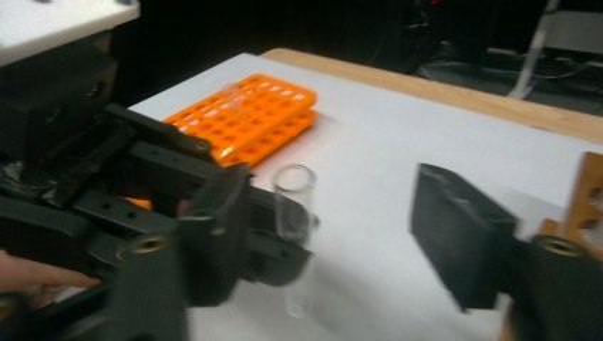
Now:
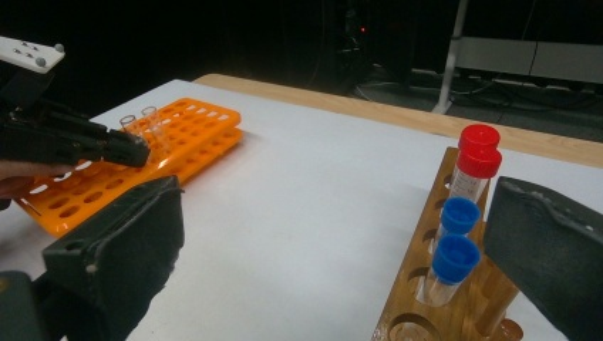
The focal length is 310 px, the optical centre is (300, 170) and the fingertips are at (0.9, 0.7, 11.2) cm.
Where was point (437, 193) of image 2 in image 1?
[580, 211]
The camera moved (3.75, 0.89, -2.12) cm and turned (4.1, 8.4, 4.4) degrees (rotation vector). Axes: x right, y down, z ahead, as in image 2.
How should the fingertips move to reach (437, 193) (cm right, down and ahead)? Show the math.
Same point in image 1: (580, 211)
Lens distortion: small
Corrected for the turn = (580, 211) rotated by (-4.1, -8.4, -4.4) degrees = (511, 210)
Shift in x = 511 - 437 = 74 px
Pixels from centre = 511 - 300 = 211 px
Depth = (focal length * move right - pixels from centre * move ahead) / shift = (310 * 3.75 - 211 * (-2.12)) / 74 = (1162.5 - (-447.32)) / 74 = 1609.82 / 74 = 21.8 cm
Right of the camera = (x - centre x) * depth / focal length = (437 - 300) * 21.8 / 310 = 9.6 cm
Down from the camera = (y - centre y) * depth / focal length = (193 - 170) * 21.8 / 310 = 1.6 cm
Offset = (right, down, depth) - fingertips = (9.6, 1.6, 21.8) - (0.9, 0.7, 11.2) = (8.7, 0.9, 10.6) cm
Between the fingers? no
